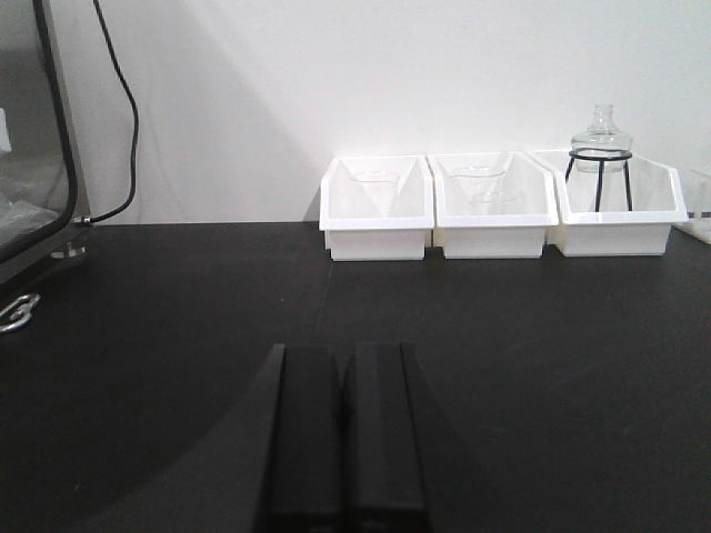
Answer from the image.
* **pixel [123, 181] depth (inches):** 37.9
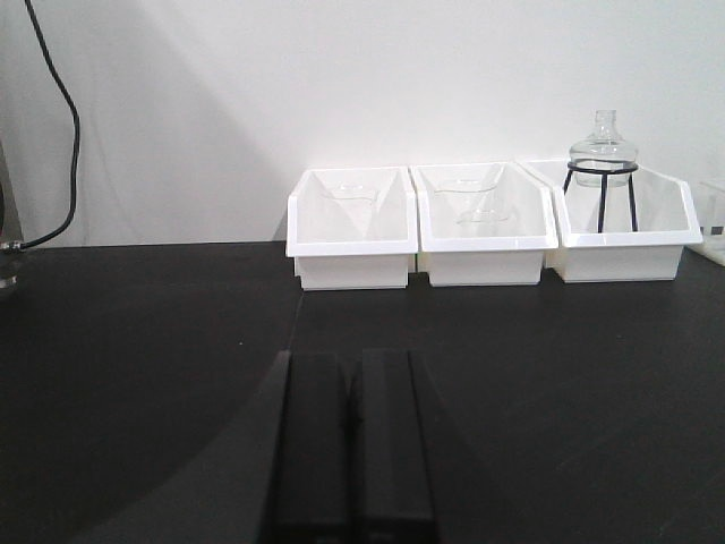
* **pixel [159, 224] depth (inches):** 34.6
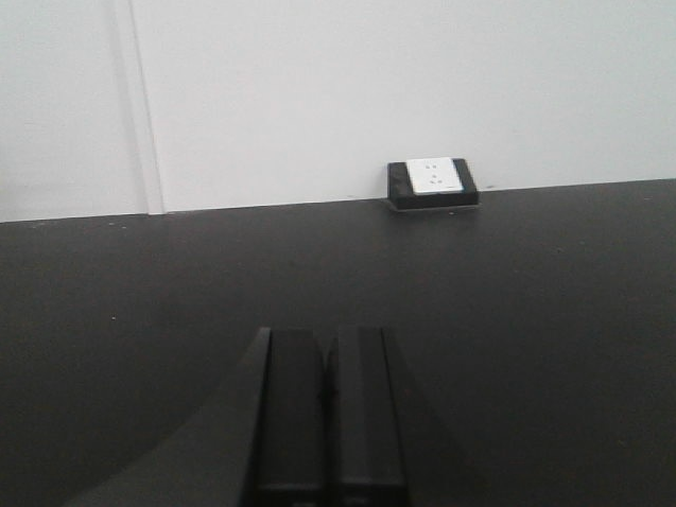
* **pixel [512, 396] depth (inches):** 16.1
